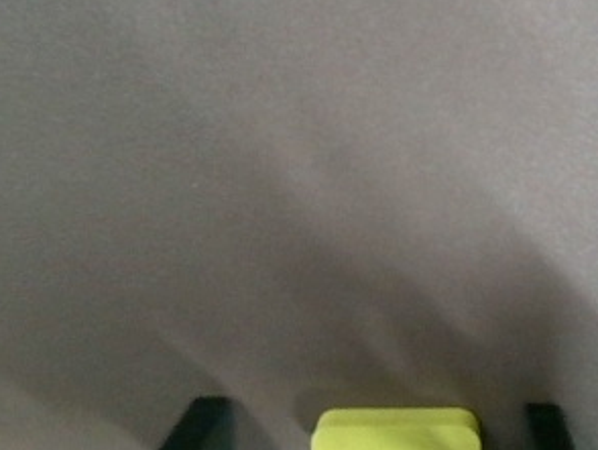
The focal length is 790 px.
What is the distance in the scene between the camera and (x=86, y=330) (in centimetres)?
16.2

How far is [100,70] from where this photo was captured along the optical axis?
14.8 cm

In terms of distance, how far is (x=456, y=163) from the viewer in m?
0.140

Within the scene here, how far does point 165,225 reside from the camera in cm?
15.3

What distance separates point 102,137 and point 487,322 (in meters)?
0.079

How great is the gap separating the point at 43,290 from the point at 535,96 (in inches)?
3.93

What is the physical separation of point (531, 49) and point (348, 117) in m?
0.035

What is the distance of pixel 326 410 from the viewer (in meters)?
0.157

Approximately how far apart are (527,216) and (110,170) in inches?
3.04

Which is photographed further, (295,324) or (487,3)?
(295,324)

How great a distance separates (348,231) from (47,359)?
65 millimetres

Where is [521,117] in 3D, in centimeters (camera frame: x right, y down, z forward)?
(3.9, -1.9, 13.5)

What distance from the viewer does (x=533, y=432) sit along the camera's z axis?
0.466 ft

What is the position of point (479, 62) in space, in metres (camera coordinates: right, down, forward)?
(0.031, -0.029, 0.134)

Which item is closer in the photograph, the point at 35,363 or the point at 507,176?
the point at 507,176

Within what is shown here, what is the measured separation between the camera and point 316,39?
139 mm

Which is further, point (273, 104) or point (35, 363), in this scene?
point (35, 363)

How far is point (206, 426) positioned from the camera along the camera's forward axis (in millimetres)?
152

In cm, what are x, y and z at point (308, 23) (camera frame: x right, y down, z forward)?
(0.2, -3.6, 13.8)

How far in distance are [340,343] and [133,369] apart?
41 mm

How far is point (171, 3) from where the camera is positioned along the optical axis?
0.142 metres
